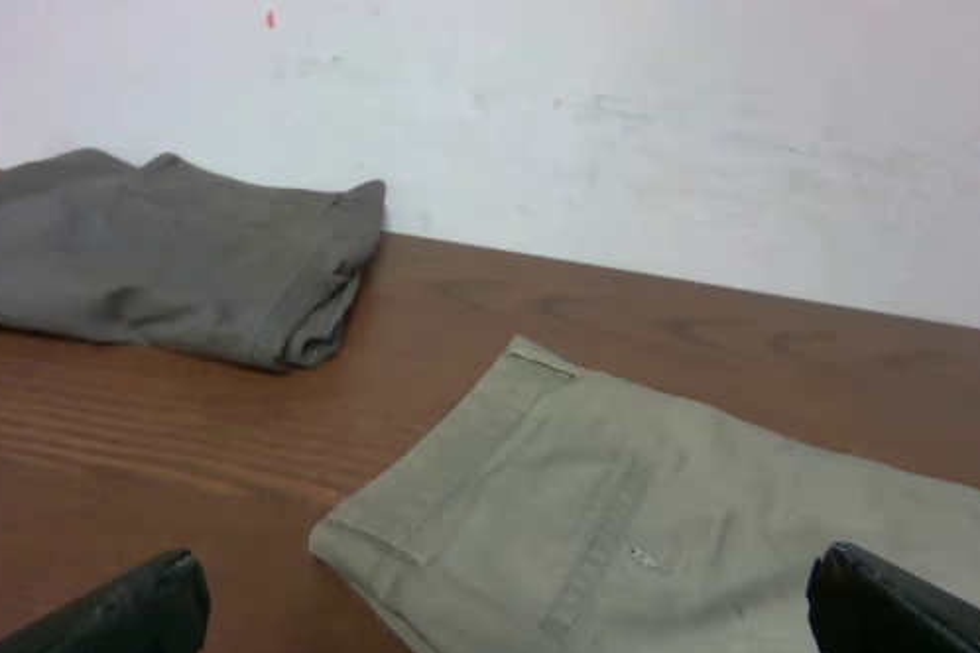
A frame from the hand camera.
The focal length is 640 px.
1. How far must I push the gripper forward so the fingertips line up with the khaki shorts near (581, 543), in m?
Roughly 0.174 metres
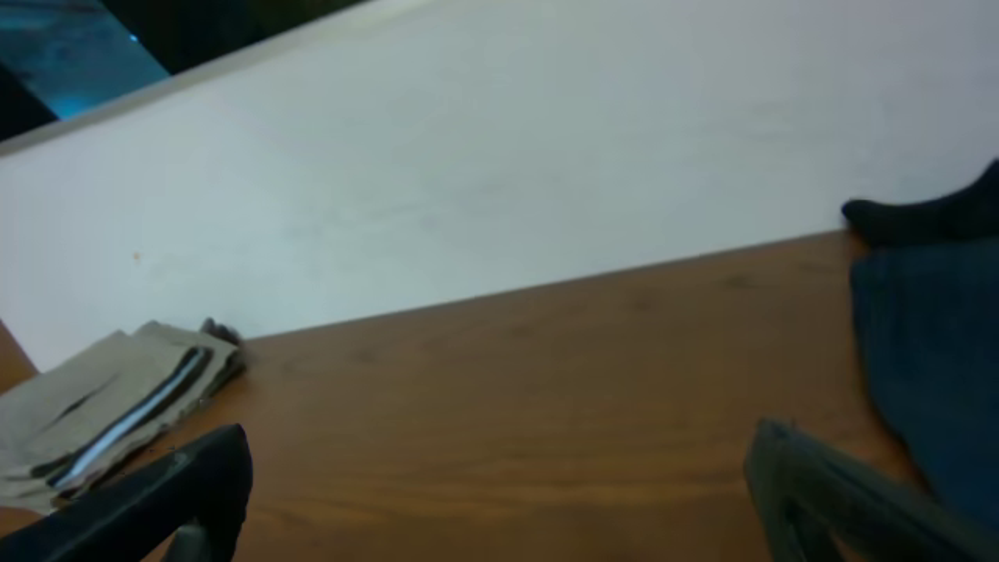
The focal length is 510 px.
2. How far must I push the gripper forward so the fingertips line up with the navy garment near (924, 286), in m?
Roughly 0.258 metres
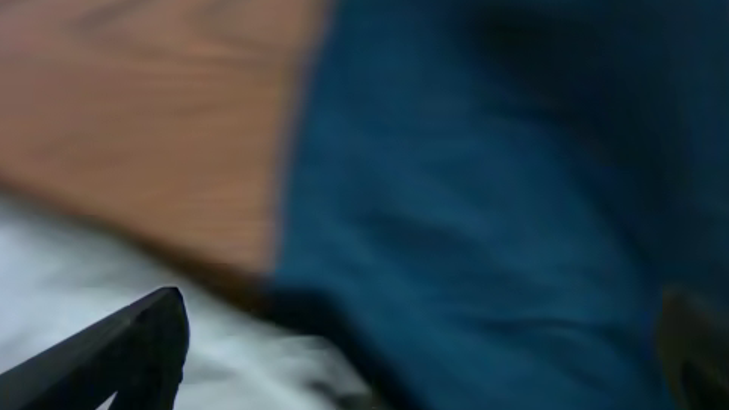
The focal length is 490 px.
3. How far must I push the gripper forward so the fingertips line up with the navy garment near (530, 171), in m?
Roughly 0.232 metres
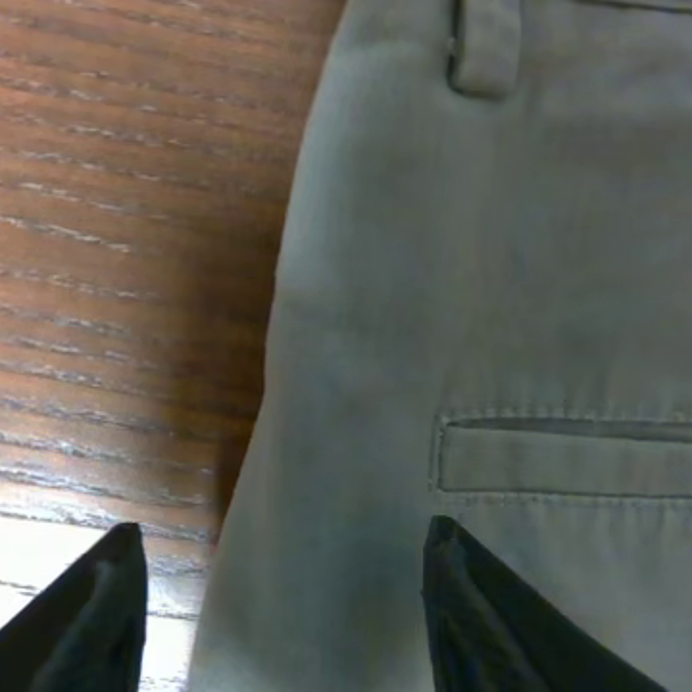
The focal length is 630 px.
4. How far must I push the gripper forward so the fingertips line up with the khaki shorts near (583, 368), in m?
Roughly 0.034 metres
